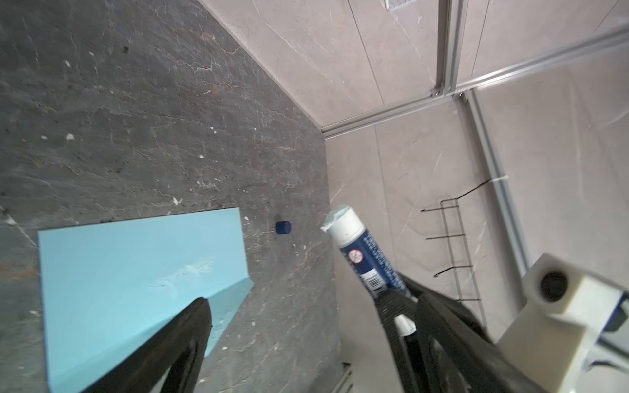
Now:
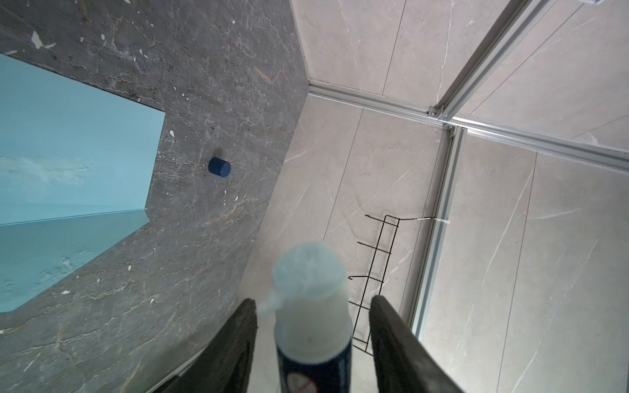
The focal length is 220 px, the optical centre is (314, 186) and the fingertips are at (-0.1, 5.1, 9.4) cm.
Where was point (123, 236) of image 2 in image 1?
[242, 300]
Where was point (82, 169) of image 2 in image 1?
[210, 262]
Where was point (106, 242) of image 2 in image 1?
[235, 306]
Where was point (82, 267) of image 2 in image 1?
[227, 328]
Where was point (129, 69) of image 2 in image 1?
[214, 192]
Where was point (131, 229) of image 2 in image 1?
[245, 294]
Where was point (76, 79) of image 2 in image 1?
[194, 211]
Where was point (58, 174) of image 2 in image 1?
[201, 268]
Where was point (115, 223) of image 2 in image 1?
[236, 291]
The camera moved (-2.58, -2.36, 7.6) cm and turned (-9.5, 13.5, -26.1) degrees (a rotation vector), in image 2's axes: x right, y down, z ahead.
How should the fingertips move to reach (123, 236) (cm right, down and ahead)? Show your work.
In image 1: (242, 300)
Lens distortion: small, but non-square pixels can throw off triangulation
Estimated depth: about 22.7 cm
Right of the camera: about -19.8 cm
Down from the camera: about 5.0 cm
Offset = (right, down, depth) - fingertips = (-19.8, 5.0, 22.7) - (-0.1, 5.1, 9.4) = (-19.7, -0.1, 13.3) cm
Between the fingers? no
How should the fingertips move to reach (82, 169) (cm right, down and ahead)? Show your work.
In image 1: (210, 262)
Lens distortion: small, but non-square pixels can throw off triangulation
Estimated depth: about 19.4 cm
Right of the camera: about -20.6 cm
Down from the camera: about -1.3 cm
Offset = (right, down, depth) - fingertips = (-20.6, -1.3, 19.4) - (-0.1, 5.1, 9.4) = (-20.5, -6.4, 10.0) cm
Between the fingers? no
